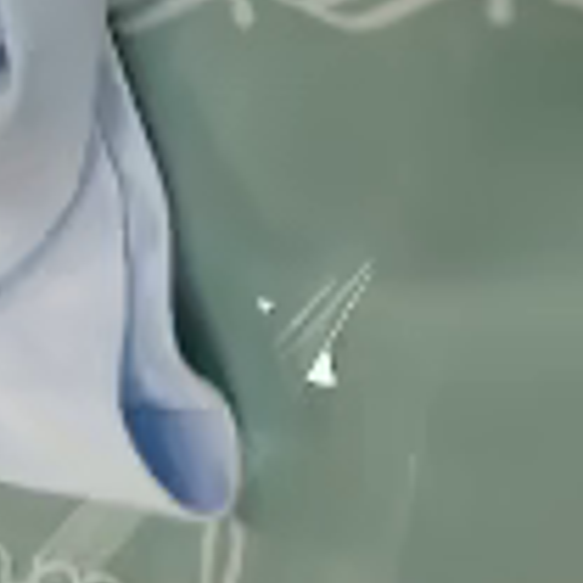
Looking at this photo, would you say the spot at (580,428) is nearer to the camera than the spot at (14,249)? yep
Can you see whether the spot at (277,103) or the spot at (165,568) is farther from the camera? spot at (165,568)
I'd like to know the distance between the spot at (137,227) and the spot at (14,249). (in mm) 26
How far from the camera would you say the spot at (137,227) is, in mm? 203
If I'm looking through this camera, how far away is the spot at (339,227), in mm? 186
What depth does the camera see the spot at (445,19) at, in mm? 162
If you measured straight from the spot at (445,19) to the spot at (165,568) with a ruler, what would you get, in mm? 132
